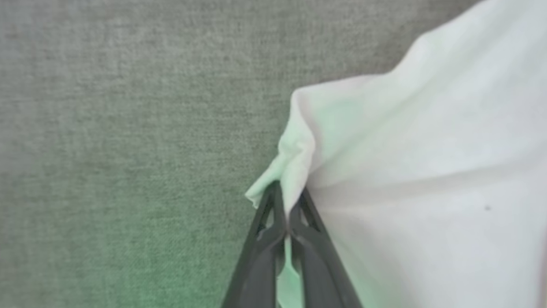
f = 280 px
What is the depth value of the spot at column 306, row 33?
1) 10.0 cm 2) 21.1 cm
1)

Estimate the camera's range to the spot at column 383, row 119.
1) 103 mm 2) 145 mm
1)

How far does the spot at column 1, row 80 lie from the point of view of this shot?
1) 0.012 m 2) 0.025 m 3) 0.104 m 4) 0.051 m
3)

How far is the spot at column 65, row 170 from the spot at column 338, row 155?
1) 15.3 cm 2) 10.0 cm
2)

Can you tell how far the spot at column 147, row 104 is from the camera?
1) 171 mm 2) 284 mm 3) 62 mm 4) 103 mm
4)

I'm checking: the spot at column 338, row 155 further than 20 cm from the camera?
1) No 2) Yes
1)

